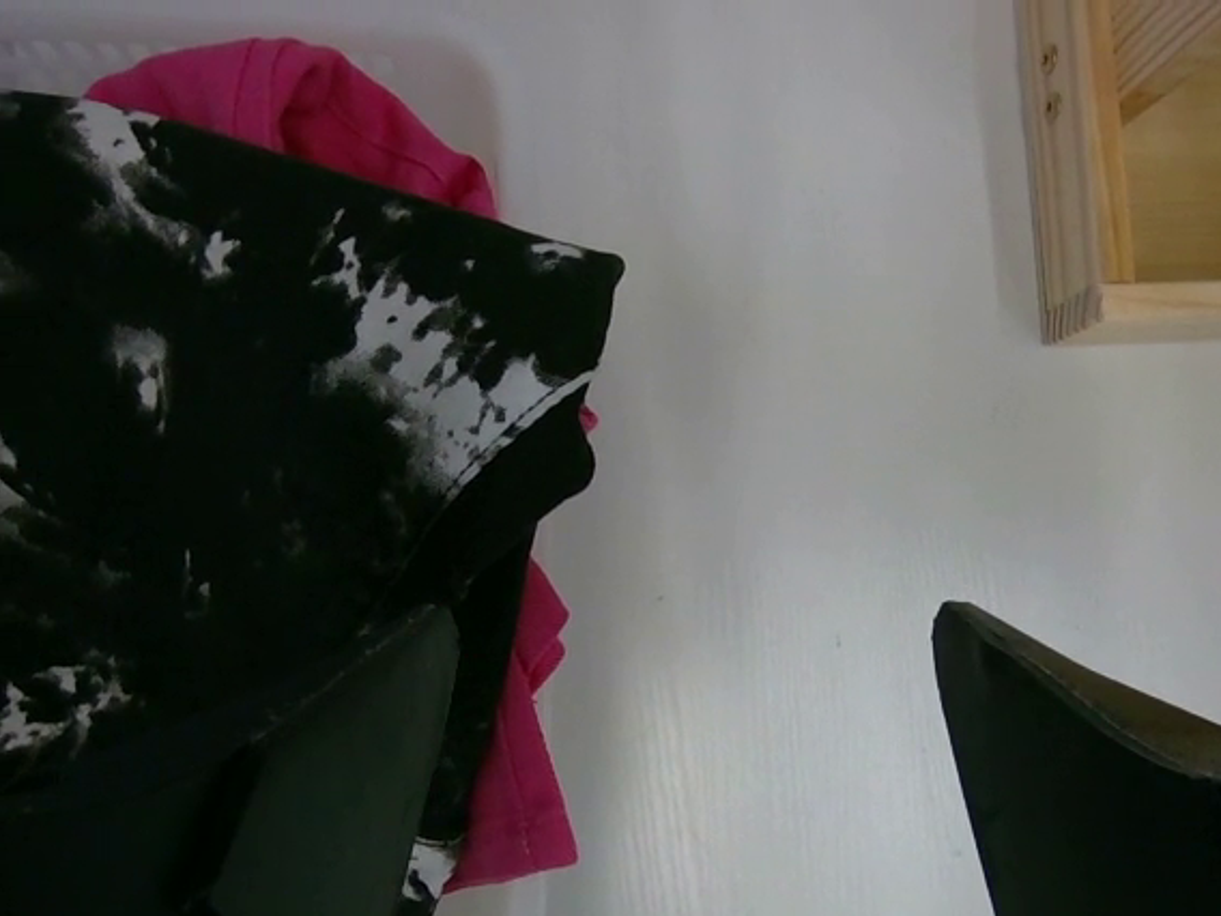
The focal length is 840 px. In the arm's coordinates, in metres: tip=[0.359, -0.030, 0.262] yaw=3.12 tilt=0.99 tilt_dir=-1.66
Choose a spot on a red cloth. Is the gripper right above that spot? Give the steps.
Red cloth: pixel (280, 95)
Where the gripper would land: (645, 617)
Gap right in the image: about -0.121 m
Gap up in the image: about 0.165 m
Image right, in the arm's axes = (cos(yaw), sin(yaw)) = (cos(3.12), sin(3.12)) = (-1.000, 0.022)
Image up, in the arm's axes = (-sin(yaw), cos(yaw)) = (-0.022, -1.000)
Move = gap right * image right + gap up * image up = -0.121 * (-1.000, 0.022) + 0.165 * (-0.022, -1.000) = (0.117, -0.168) m
Target = tip + move = (0.359, -0.030) + (0.117, -0.168) = (0.476, -0.198) m
Distance to move = sqrt(0.117^2 + (-0.168)^2) = 0.205 m
Lined up (within 0.02 m)? 0.205 >= 0.02, so no
